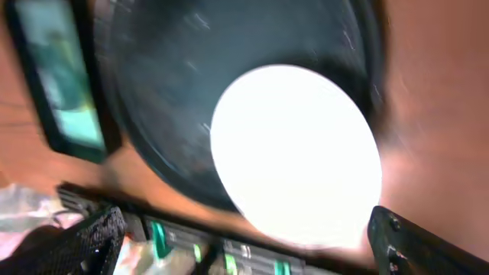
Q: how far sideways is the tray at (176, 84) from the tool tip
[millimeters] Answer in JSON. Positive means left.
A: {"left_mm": 89}
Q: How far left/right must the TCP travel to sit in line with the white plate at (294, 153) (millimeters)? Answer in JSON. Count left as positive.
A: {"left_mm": -58}
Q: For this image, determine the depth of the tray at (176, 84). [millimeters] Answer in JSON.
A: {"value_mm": 327}
